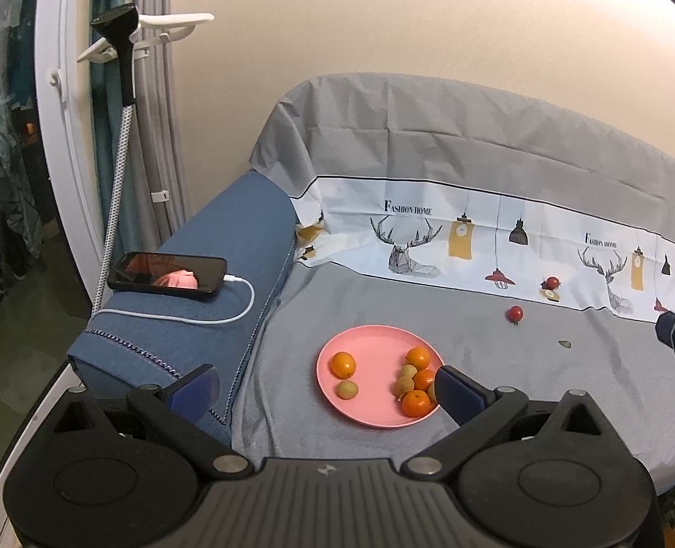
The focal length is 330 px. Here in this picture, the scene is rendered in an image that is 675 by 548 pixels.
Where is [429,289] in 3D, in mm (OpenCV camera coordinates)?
(199, 33, 692)

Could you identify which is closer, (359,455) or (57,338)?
(359,455)

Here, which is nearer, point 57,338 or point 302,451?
point 302,451

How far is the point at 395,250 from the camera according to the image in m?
0.795

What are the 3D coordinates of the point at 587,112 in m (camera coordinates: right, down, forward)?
(0.757, -0.500, 0.697)

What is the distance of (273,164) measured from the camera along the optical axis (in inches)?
31.16

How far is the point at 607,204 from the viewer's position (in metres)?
0.721

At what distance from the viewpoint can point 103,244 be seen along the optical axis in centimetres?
95.6

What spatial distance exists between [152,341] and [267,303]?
0.870 ft

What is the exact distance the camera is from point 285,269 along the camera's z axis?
678 millimetres

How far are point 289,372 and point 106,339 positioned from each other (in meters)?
0.268

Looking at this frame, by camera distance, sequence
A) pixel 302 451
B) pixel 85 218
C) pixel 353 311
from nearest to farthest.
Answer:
pixel 302 451 → pixel 353 311 → pixel 85 218

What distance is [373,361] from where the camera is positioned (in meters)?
0.509

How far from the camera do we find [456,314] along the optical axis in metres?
0.629

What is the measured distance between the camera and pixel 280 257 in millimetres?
641

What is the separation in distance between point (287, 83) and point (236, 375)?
82.7 cm

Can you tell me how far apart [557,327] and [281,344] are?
1.868 feet

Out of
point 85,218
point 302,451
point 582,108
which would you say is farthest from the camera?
point 85,218

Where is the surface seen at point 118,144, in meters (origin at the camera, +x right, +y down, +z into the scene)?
(-0.519, -0.316, 0.621)

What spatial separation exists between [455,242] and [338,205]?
0.313 m

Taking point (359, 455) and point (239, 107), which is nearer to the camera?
point (359, 455)

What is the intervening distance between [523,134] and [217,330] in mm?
837

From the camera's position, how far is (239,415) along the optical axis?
0.385m
